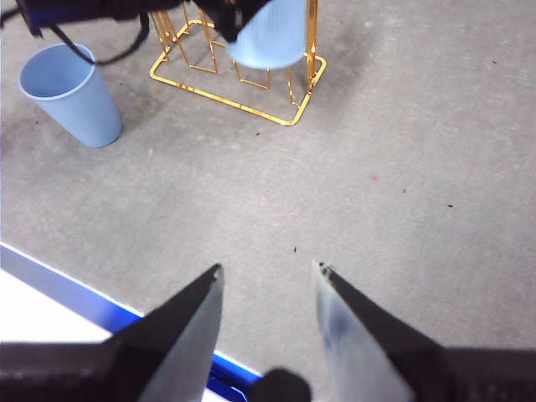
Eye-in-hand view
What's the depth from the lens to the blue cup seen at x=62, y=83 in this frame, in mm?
453
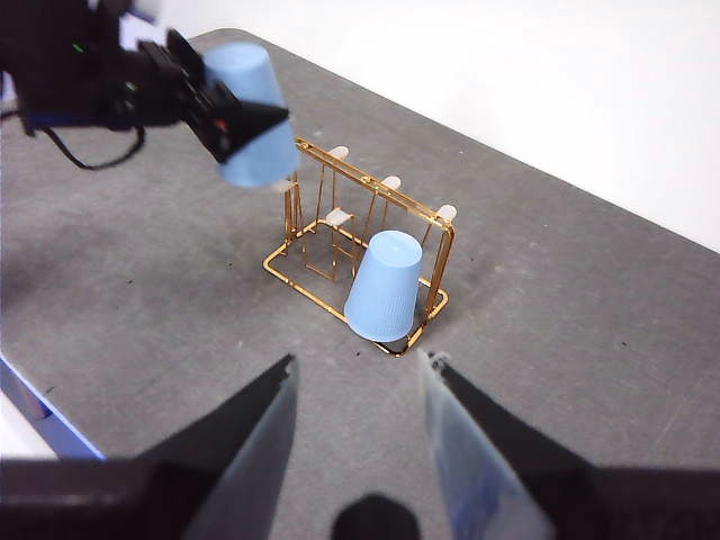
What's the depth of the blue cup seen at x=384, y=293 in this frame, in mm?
522
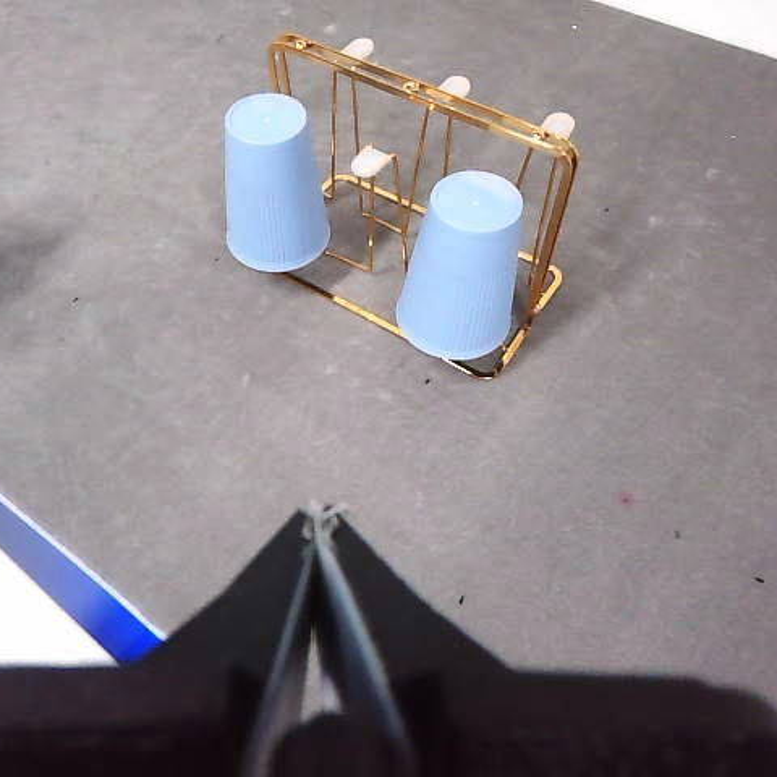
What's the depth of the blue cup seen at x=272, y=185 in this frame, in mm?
478
